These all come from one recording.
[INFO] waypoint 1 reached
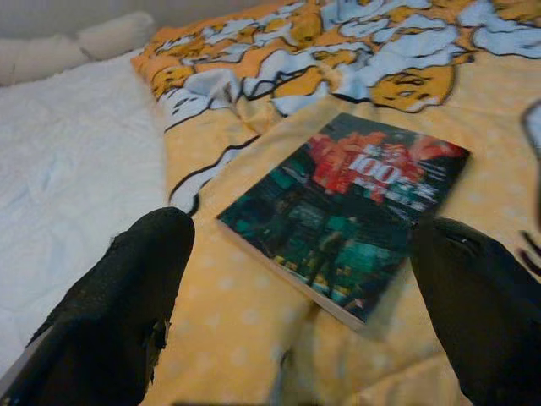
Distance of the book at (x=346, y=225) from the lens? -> 27.5 cm.
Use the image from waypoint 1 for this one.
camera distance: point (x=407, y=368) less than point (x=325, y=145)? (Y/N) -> Y.
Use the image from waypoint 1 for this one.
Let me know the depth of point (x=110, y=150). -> 57.3 cm.
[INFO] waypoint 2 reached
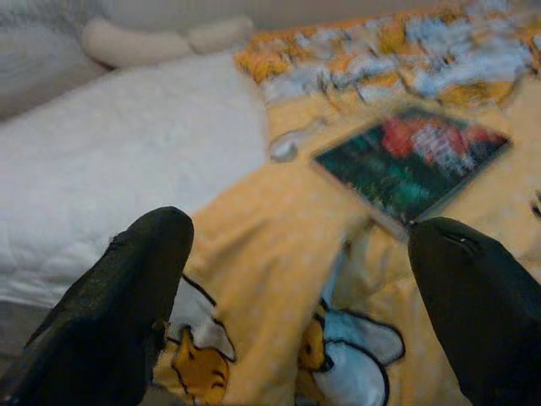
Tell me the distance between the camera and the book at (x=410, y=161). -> 39.4 cm.
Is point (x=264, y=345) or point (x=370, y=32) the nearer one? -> Point (x=264, y=345).
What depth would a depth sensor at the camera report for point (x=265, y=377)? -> 34.1 cm.
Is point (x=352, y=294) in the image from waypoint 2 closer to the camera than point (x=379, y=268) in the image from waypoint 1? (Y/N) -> N.
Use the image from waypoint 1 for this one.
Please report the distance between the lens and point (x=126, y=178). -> 47.9 cm.
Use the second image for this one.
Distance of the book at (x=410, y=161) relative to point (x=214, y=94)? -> 61.9 cm.
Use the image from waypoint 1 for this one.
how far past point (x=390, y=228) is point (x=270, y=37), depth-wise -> 54.5 cm.
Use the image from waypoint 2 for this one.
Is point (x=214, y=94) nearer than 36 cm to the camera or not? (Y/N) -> N.
